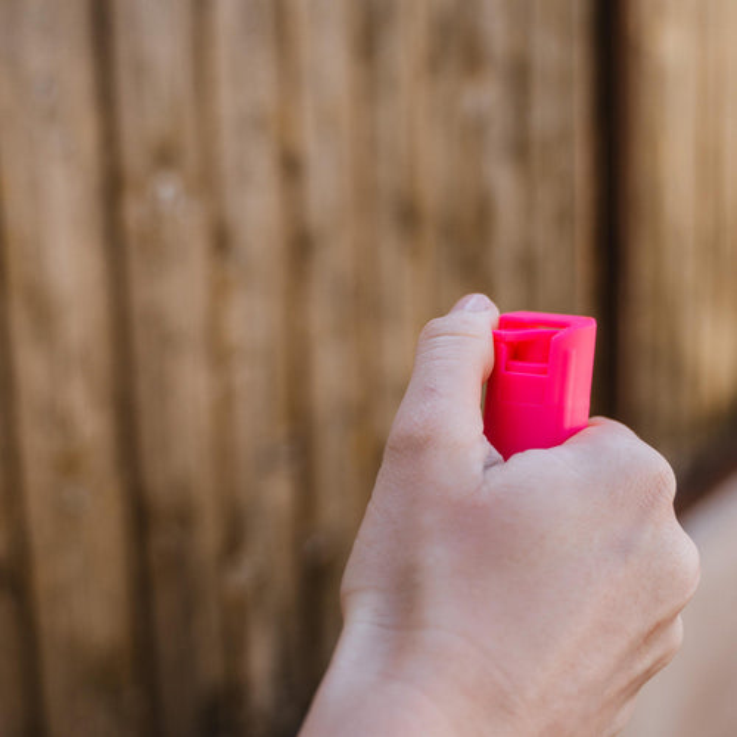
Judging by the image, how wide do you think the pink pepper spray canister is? Roughly 31 mm
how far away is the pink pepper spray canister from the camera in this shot Roughly 427 mm
